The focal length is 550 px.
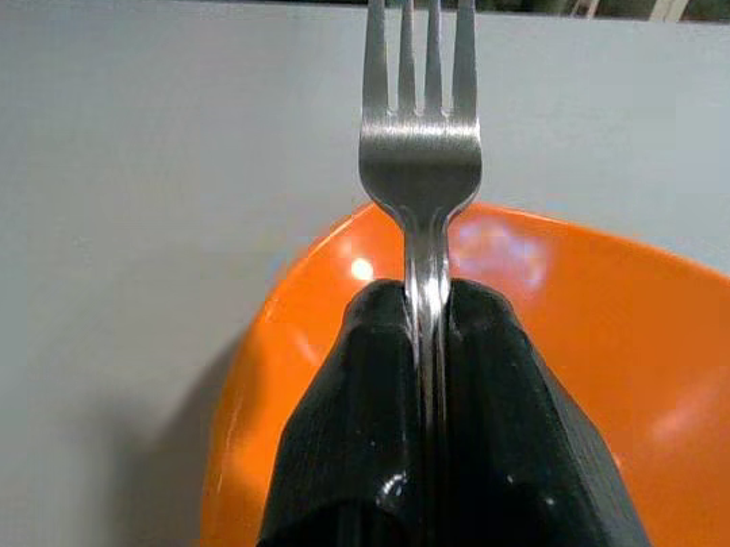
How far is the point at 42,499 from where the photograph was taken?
180mm

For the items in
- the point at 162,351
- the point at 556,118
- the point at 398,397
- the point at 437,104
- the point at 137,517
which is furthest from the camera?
the point at 556,118

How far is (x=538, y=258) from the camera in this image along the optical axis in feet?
0.69

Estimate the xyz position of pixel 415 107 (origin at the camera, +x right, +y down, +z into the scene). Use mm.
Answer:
(11, -37, 121)

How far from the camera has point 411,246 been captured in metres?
0.10

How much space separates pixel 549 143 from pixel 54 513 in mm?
341

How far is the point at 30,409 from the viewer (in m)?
0.20

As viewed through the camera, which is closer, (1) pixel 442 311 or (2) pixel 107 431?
(1) pixel 442 311

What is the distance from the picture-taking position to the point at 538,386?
0.215ft

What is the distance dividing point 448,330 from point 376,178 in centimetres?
4.3

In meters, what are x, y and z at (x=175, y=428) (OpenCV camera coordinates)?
(-0.068, 0.056, 0.200)

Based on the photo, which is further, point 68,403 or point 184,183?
point 184,183

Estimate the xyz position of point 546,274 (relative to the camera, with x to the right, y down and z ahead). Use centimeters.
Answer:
(7.0, 0.0, 21.2)

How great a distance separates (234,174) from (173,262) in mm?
76

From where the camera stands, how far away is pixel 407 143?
0.386ft

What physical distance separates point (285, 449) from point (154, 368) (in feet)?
0.55

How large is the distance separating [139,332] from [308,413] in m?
0.18

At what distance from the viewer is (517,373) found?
0.07m

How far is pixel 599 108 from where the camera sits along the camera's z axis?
41.9 centimetres

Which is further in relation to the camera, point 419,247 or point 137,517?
point 137,517

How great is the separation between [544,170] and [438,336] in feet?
0.95

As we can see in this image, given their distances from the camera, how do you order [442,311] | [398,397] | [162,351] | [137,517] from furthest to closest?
[162,351]
[137,517]
[442,311]
[398,397]

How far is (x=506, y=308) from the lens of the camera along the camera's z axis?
0.09 m
